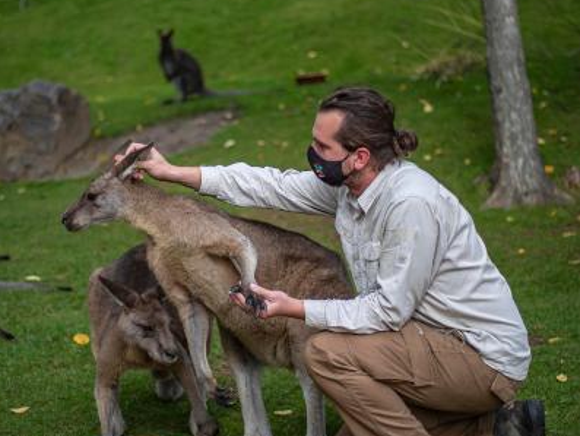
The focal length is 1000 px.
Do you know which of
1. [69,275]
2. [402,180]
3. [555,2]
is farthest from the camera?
[555,2]

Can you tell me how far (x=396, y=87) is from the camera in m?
13.3

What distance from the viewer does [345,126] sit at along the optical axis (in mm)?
4175

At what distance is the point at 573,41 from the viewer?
15.9 meters

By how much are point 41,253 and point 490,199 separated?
4499 mm

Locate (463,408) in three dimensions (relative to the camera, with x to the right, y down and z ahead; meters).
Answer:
(0.75, 0.82, 4.33)

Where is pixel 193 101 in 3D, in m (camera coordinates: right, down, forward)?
(-1.36, -1.64, 14.05)

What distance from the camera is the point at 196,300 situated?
16.1 ft

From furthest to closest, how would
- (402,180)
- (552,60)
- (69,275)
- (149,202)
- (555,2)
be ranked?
(555,2) → (552,60) → (69,275) → (149,202) → (402,180)

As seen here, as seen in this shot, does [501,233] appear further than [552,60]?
No

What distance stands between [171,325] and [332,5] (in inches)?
564

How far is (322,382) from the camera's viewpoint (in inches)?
165

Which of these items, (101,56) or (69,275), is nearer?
(69,275)

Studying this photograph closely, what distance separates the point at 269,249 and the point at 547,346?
2.46 metres

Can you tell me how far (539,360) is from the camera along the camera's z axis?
619cm

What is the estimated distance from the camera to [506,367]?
4.25 meters

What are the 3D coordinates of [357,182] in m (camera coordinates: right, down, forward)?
(0.29, -0.15, 4.28)

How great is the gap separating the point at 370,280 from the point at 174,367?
1483 mm

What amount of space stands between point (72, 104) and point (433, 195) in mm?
9909

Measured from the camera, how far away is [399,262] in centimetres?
403

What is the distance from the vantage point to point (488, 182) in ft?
34.8

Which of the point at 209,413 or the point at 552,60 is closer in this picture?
the point at 209,413

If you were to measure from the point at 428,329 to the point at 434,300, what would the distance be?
134 mm
